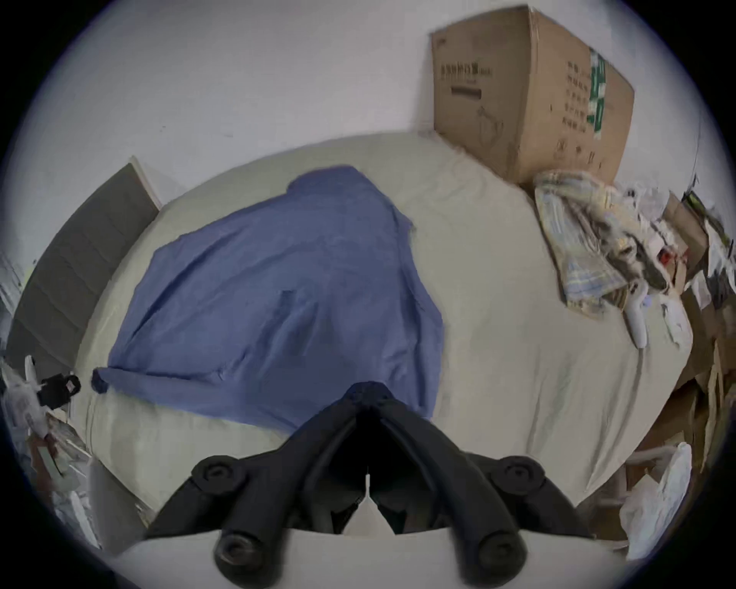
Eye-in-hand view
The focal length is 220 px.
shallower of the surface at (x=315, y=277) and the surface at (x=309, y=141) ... surface at (x=315, y=277)
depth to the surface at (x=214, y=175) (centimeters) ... 75.6
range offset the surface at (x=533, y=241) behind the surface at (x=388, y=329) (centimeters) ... 6.5
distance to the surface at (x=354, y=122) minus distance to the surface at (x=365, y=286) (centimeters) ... 48.4
